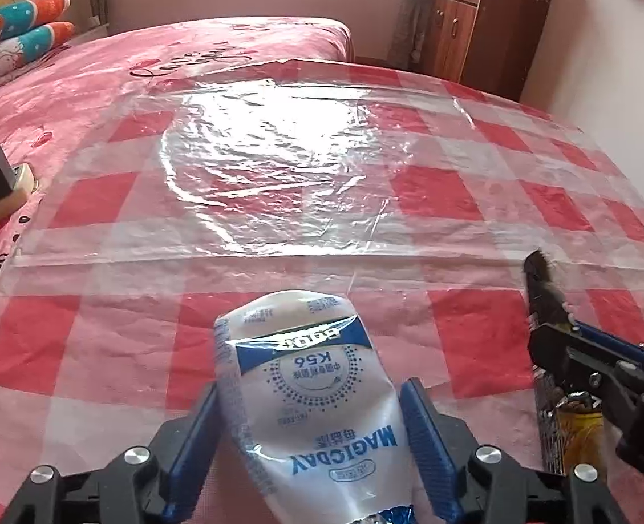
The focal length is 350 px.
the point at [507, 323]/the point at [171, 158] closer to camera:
the point at [507, 323]
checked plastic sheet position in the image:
[439, 198]
